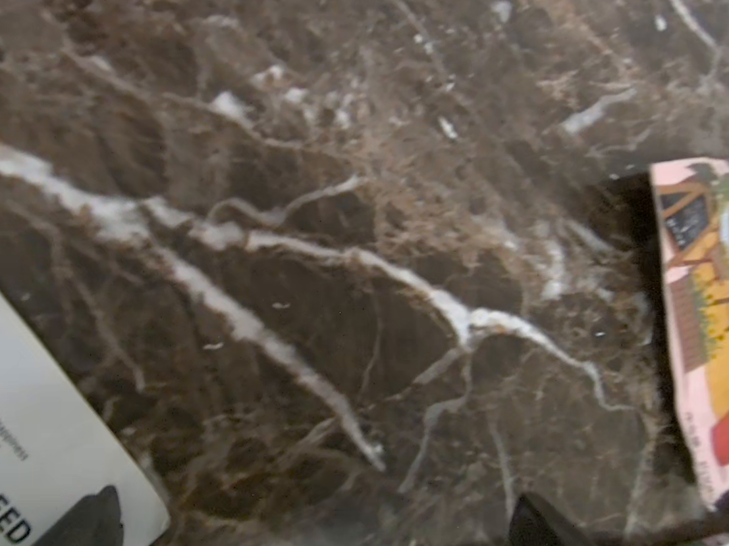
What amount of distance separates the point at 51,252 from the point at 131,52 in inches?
1.99

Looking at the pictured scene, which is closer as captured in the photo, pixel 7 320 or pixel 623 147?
pixel 7 320

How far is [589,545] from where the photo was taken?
83 mm

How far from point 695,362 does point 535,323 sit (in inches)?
2.73

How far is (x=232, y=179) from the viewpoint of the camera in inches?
4.37

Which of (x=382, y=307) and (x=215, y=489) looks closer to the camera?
(x=215, y=489)

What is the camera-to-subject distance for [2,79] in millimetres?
90

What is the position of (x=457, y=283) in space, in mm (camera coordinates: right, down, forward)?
(27, 3, 140)

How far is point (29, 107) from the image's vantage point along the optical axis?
9.1cm

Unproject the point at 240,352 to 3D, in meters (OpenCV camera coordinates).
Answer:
(-0.031, 0.018, 0.107)

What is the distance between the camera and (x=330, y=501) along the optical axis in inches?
4.51

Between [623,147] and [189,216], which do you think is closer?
[189,216]

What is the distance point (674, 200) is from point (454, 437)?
11.9 centimetres

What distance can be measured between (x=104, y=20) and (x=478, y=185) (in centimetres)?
11.5

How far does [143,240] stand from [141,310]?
0.051ft

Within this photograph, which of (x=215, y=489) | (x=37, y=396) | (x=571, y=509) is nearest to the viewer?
(x=37, y=396)

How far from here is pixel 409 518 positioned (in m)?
0.12

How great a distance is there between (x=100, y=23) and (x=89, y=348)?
74 millimetres

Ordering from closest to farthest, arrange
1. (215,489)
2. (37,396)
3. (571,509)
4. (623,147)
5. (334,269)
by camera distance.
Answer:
(37,396) → (215,489) → (334,269) → (571,509) → (623,147)

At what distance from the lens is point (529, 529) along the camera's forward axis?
0.09 metres

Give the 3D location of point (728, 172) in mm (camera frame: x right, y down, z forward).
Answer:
(142, -38, 196)

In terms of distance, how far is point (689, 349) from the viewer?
0.18m

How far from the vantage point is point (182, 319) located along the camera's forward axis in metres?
0.10
